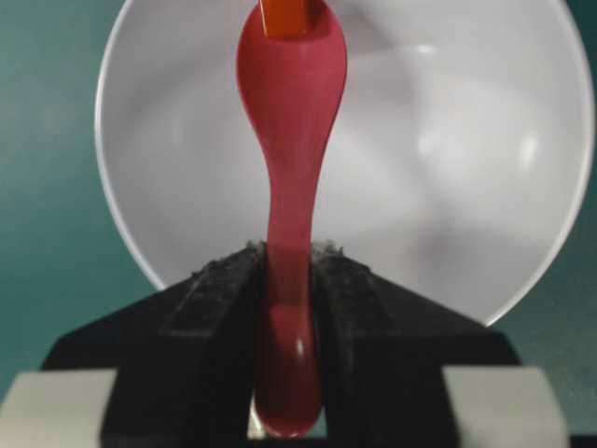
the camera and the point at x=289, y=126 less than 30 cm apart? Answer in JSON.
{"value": true}

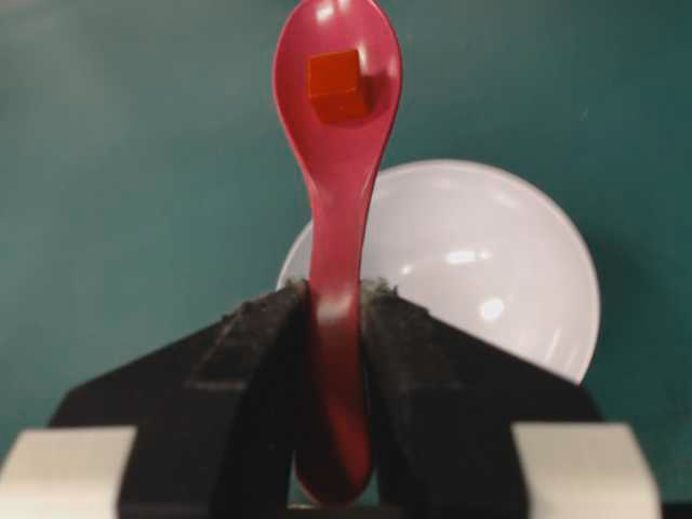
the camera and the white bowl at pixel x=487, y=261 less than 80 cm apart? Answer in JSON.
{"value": true}

